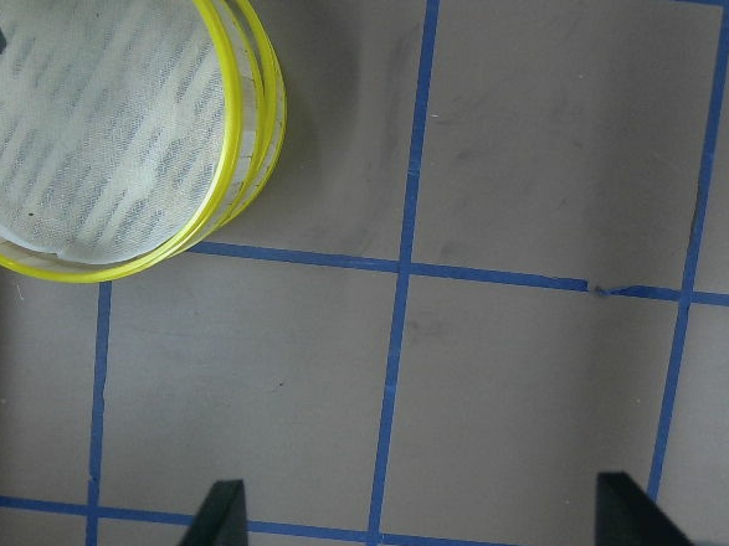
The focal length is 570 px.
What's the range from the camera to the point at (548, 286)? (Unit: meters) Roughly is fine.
Its depth is about 0.47 meters.
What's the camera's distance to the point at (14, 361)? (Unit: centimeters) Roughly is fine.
Its depth is about 49 centimeters.
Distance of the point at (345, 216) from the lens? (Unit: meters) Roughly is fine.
0.47 meters from the camera.
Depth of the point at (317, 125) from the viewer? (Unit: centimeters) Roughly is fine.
Estimated at 46 centimeters.
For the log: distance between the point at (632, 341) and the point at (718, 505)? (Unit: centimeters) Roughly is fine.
approx 17 centimeters
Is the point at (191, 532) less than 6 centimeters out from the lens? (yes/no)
no
